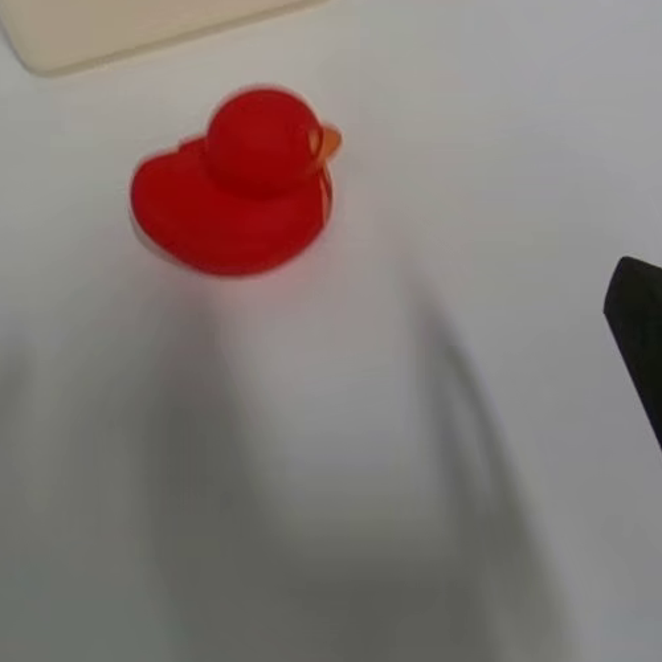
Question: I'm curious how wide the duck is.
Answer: 2.1 inches

